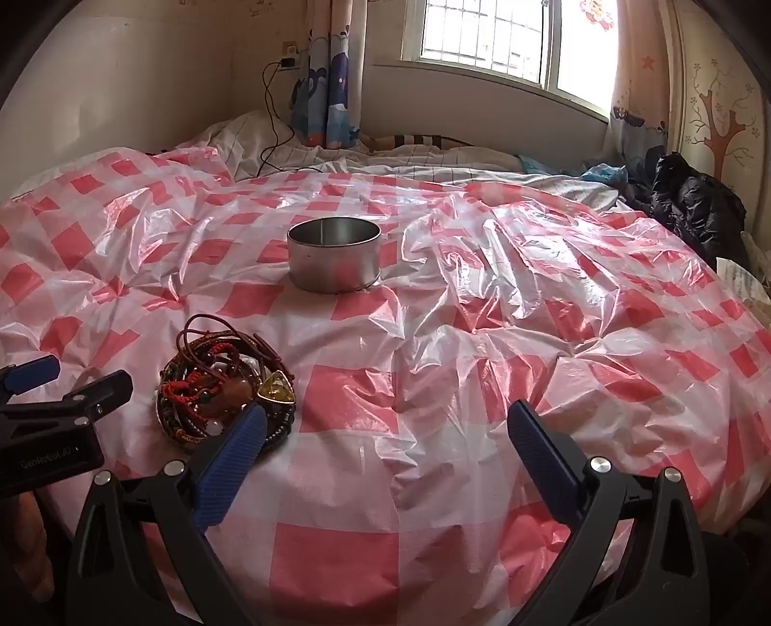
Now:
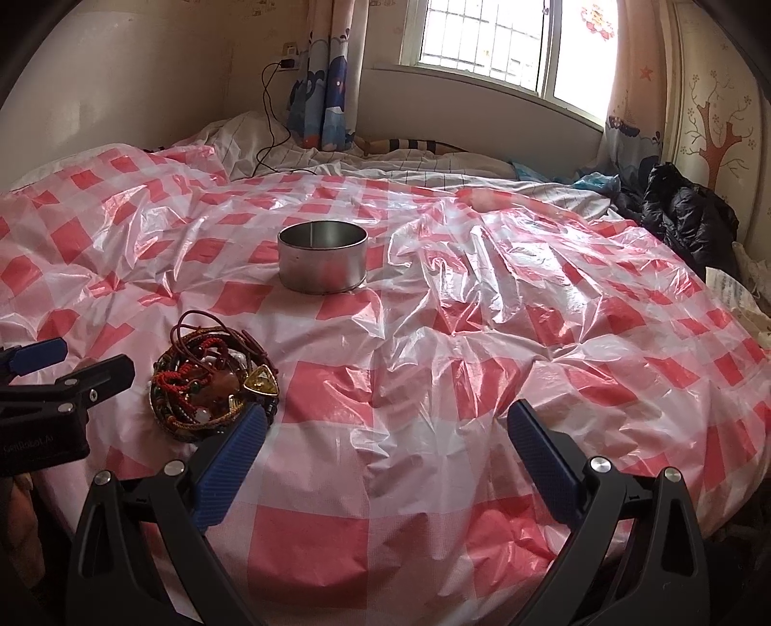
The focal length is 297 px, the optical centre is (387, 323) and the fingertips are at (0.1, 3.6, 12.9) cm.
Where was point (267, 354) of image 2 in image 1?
[281, 359]
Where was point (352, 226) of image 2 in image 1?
[363, 221]
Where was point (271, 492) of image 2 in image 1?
[292, 508]
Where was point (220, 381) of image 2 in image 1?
[232, 389]
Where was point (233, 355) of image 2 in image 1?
[245, 360]
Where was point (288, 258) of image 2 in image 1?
[299, 256]
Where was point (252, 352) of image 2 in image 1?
[265, 357]
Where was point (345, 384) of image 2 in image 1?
[365, 388]
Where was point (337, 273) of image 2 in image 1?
[350, 271]
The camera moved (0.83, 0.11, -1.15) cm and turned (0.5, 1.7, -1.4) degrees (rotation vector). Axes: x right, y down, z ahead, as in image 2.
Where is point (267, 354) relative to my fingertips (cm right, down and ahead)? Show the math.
In image 1: (281, 359)
Lens distortion: small
With the camera's turn undone = (281, 359) rotated by (-0.5, -1.7, 1.4) degrees = (270, 359)
Disparity in y = 359 − 354 = 5 px, too small to triangulate
Estimated depth ≈ 18.5 cm
Right of the camera ≈ -8.0 cm
Down from the camera ≈ 2.1 cm
Offset = (right, down, depth) − fingertips = (-8.0, 2.1, 18.5) − (0.1, 3.6, 12.9) = (-8.1, -1.5, 5.6) cm
Would the fingertips close on that exact spot? no
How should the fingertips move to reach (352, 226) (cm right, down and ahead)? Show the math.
In image 1: (363, 221)
Lens distortion: small
With the camera's turn undone = (363, 221) rotated by (-0.5, -1.7, 1.4) degrees = (357, 223)
Disparity in x = 357 − 352 = 5 px, too small to triangulate
Estimated depth ≈ 33.7 cm
Right of the camera ≈ -4.1 cm
Down from the camera ≈ -11.5 cm
Offset = (right, down, depth) − fingertips = (-4.1, -11.5, 33.7) − (0.1, 3.6, 12.9) = (-4.2, -15.1, 20.8) cm
Would the fingertips close on that exact spot? no
